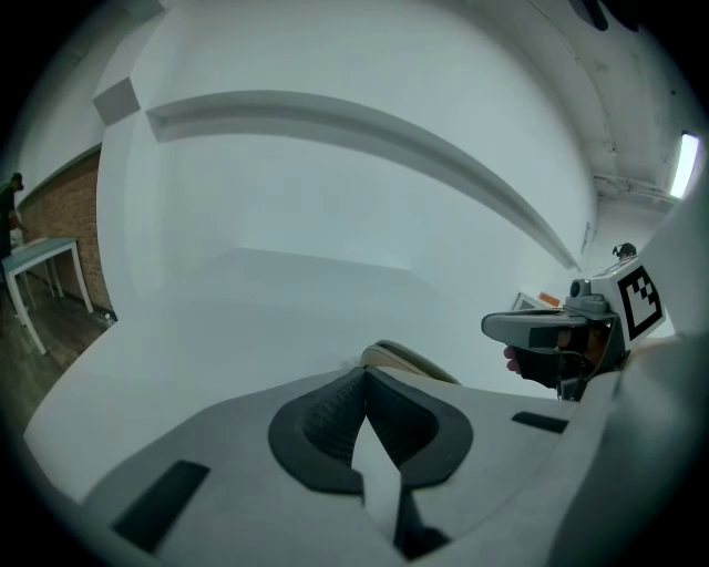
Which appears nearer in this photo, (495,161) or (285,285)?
(285,285)

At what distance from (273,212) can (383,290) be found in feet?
2.20

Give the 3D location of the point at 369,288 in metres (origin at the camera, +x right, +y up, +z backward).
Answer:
(0.037, -0.021, -0.651)

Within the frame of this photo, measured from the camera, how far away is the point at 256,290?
45.3 centimetres

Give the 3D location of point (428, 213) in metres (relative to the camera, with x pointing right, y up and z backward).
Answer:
(0.405, 0.418, -0.915)

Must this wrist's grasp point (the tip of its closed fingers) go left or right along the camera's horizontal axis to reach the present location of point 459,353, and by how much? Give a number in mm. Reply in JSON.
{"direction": "right", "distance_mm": 244}

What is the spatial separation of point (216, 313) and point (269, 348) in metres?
0.17

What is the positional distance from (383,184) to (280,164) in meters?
0.53

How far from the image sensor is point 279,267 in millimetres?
650

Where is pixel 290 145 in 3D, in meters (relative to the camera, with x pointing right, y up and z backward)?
(-0.334, 0.666, -0.641)

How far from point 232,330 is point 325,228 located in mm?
684

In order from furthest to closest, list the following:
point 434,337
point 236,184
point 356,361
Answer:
point 236,184
point 434,337
point 356,361

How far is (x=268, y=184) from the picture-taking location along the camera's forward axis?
0.70 meters

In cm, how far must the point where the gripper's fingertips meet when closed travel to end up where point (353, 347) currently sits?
24.2

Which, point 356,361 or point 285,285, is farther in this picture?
point 285,285

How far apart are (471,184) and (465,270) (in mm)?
619

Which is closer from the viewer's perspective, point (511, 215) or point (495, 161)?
point (495, 161)

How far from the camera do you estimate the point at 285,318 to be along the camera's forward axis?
1.223 feet

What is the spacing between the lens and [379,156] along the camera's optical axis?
29.15 inches

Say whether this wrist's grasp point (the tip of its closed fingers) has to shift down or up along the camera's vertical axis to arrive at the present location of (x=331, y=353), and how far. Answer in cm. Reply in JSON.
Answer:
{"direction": "down", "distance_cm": 8.4}

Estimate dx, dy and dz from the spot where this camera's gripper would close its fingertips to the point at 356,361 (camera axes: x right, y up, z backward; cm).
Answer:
(-1.5, -9.7, -19.2)

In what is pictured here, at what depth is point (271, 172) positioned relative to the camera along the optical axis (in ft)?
2.22

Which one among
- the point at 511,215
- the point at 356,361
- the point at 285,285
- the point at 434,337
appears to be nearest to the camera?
the point at 356,361

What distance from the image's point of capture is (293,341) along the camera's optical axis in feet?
1.02

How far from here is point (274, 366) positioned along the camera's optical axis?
0.813ft

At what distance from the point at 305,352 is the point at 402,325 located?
27.7cm

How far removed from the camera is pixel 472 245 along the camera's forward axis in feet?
3.51
